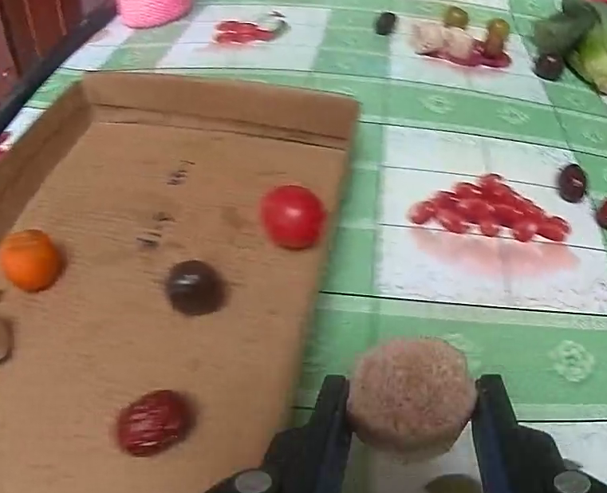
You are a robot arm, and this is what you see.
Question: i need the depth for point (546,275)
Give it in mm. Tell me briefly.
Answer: Roughly 235 millimeters from the viewpoint.

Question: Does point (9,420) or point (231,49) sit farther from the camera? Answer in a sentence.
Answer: It would be point (231,49).

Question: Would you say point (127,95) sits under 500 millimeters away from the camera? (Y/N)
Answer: Y.

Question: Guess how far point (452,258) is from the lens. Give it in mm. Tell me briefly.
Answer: 244 millimeters from the camera.

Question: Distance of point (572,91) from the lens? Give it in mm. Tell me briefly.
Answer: 366 millimeters or so.

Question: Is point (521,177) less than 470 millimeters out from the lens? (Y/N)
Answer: Y.

